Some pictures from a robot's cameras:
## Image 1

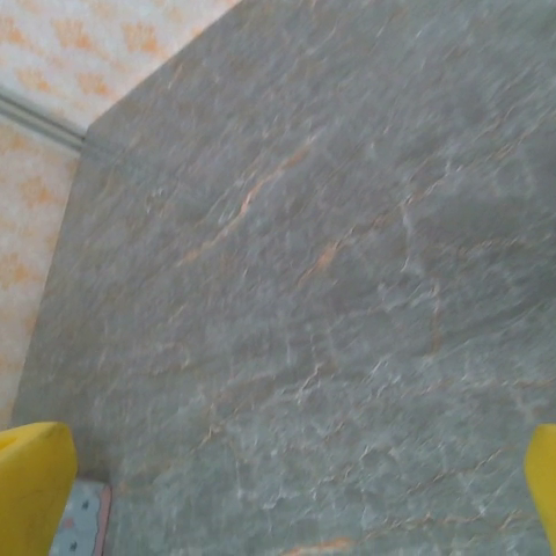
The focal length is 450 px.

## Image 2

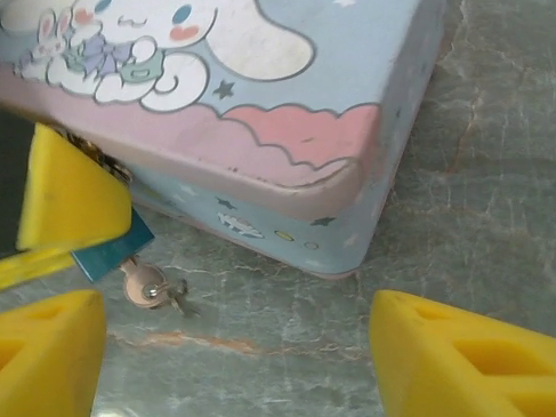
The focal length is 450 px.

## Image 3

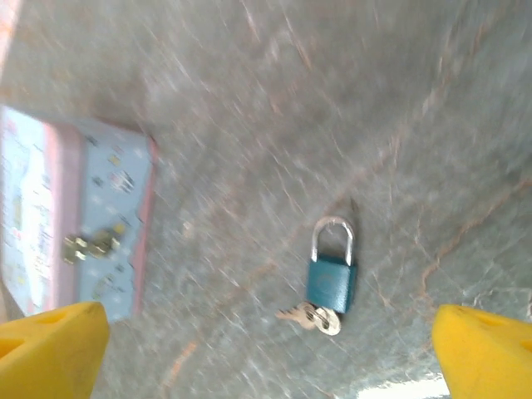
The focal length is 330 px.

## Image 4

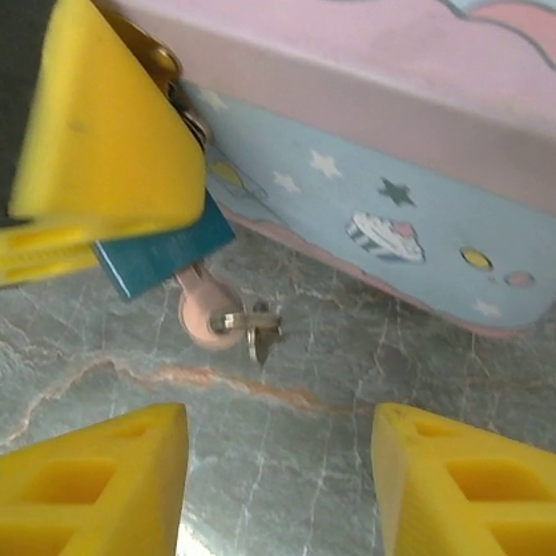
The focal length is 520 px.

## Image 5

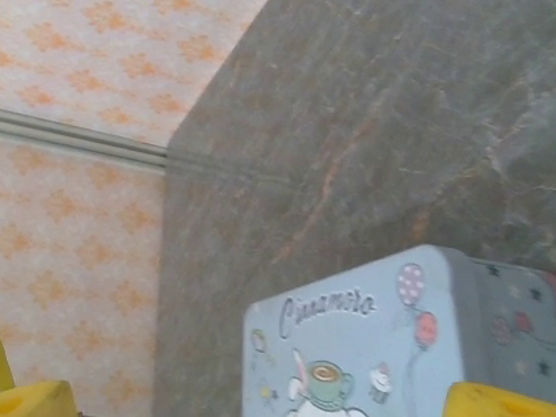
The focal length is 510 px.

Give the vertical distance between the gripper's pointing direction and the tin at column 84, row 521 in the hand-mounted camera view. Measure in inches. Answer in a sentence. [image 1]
Offset is 10.9 inches down.

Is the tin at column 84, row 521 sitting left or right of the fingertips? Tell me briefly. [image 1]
Confirmed: left.

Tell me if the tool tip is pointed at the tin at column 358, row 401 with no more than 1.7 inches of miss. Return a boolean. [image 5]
false

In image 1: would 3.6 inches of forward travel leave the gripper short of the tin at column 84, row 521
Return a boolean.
true

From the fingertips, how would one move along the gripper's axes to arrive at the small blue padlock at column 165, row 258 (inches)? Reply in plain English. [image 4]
0.8 inches to the left, 1.1 inches up and 0.6 inches forward, gripper frame.

